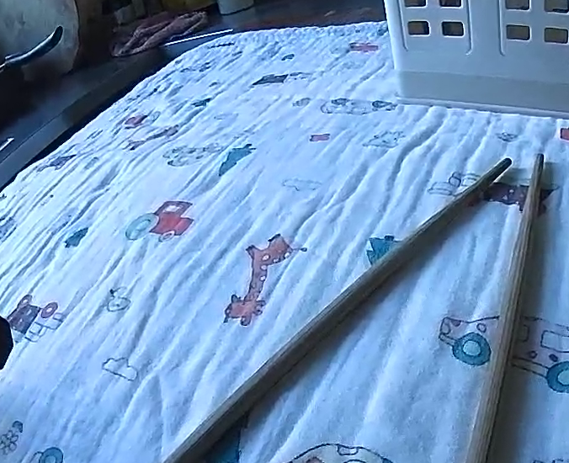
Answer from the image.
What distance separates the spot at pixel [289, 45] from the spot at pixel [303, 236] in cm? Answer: 37.2 centimetres
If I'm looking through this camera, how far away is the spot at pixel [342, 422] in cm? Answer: 14.7 centimetres
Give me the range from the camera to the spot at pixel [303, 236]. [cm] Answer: 23.3 centimetres
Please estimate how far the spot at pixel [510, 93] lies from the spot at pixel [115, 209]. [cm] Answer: 25.0 centimetres
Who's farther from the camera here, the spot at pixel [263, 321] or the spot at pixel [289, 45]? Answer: the spot at pixel [289, 45]
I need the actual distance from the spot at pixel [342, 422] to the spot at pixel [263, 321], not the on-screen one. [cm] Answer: 5.9 centimetres
